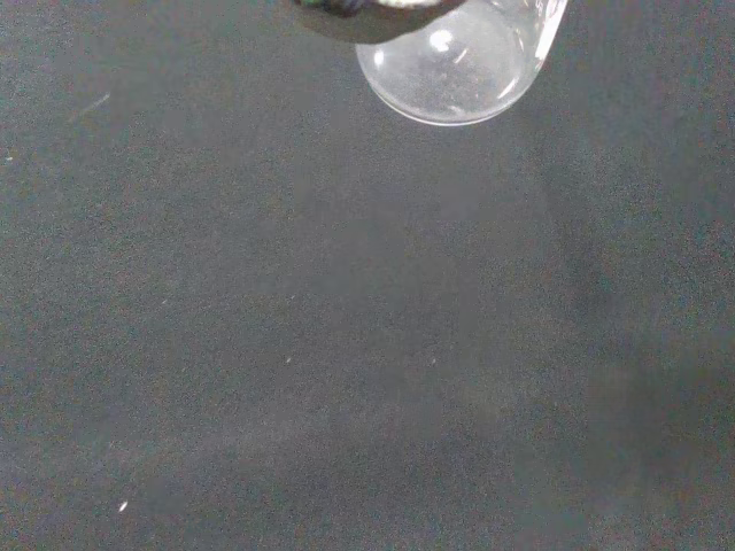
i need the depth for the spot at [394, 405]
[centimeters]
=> Around 25.0cm.
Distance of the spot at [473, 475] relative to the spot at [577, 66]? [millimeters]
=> roughly 185mm
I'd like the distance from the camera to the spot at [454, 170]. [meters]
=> 0.289m or so.
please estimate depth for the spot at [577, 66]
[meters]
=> 0.312m or so.
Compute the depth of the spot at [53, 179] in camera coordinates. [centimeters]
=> The camera is 27.9cm from the spot at [53, 179].
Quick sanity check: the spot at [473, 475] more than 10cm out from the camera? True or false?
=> true
